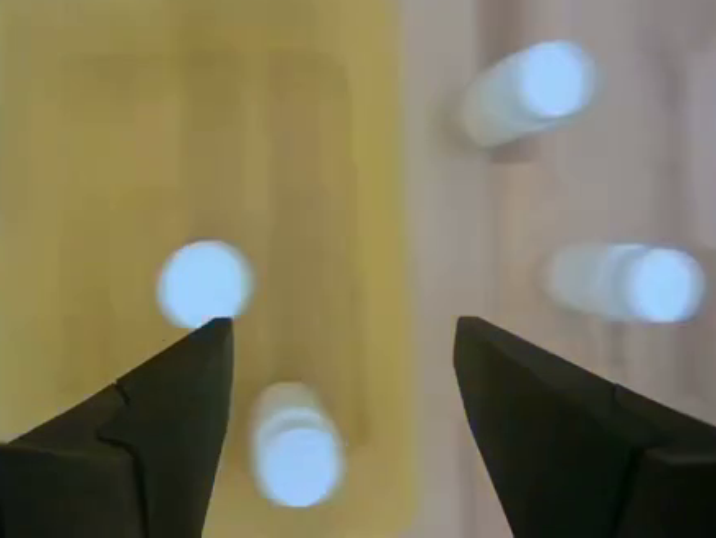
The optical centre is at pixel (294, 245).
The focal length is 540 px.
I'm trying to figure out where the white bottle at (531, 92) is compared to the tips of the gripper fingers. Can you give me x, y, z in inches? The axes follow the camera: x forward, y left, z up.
(5.2, -3.8, 3.5)
